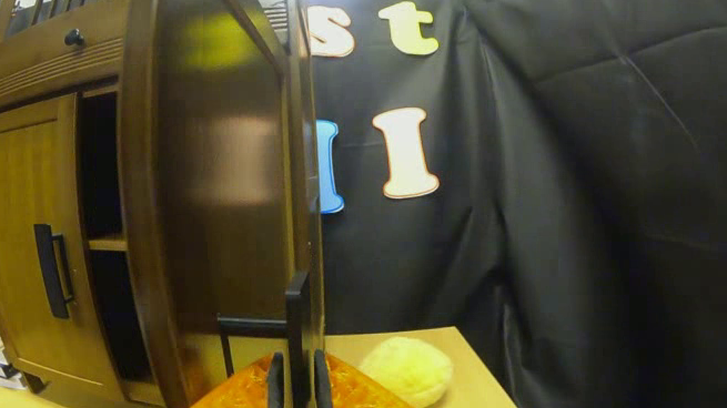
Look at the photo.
In this picture, how far from the camera is the spot at (148,93)?
(A) 5.3cm (B) 19.3cm (C) 10.1cm (D) 2.8cm
(C)
Calculate the distance from the yellow fluffy ball @ (406,370) to the spot at (134,149).
(A) 94.9cm (B) 55.7cm (C) 276.1cm (D) 161.9cm
(B)
What distance separates the yellow fluffy ball @ (406,370) from the camera?
(A) 26.1cm (B) 52.3cm
(B)
Say which is more distant from the camera: the spot at (475,286) or the spot at (134,149).
(A) the spot at (475,286) (B) the spot at (134,149)
(A)
Need depth of the spot at (67,303) from the camera.
(A) 17.7cm (B) 110.1cm (C) 59.9cm (D) 32.6cm
(D)
quick check: the spot at (467,174) or the spot at (504,405) closer to cam?
(A) the spot at (467,174) (B) the spot at (504,405)
(B)
